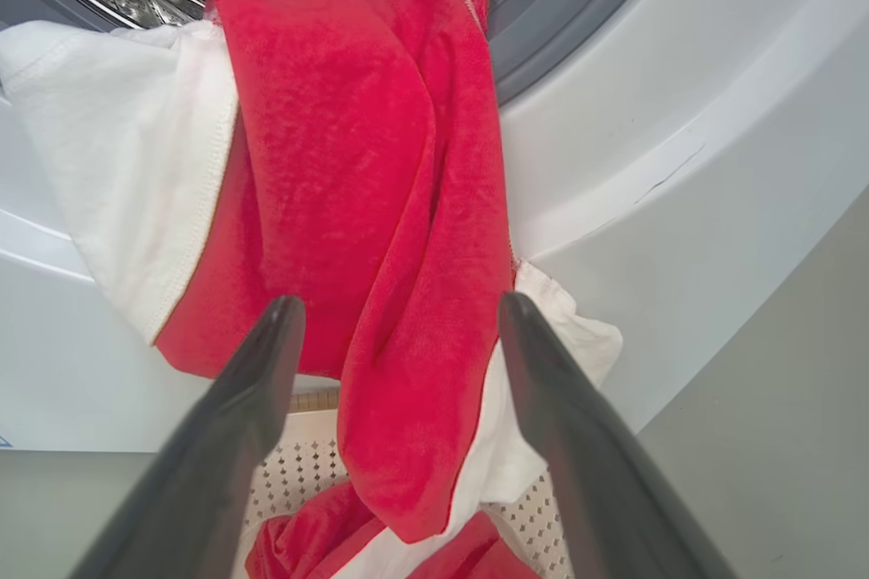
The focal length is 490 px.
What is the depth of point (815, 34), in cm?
17.8
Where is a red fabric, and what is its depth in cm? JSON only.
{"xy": [361, 207], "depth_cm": 19.9}
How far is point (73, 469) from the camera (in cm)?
39.2
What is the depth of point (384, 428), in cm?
22.1
